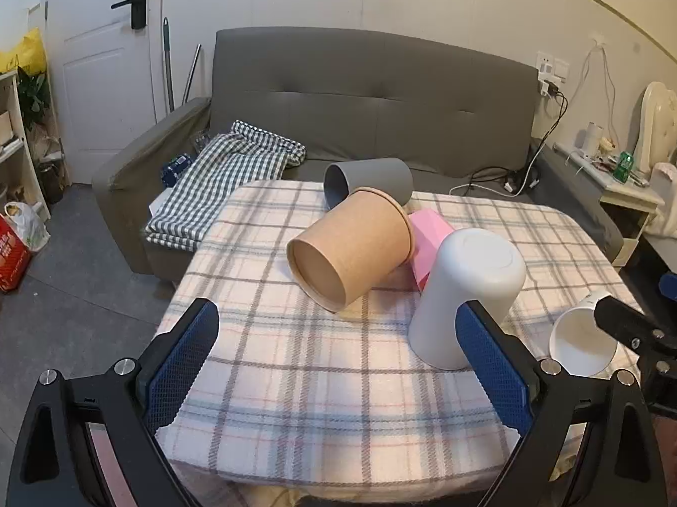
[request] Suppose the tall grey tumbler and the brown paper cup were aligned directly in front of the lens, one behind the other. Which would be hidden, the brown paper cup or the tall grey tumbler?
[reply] the tall grey tumbler
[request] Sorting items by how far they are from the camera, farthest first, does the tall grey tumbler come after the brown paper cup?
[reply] no
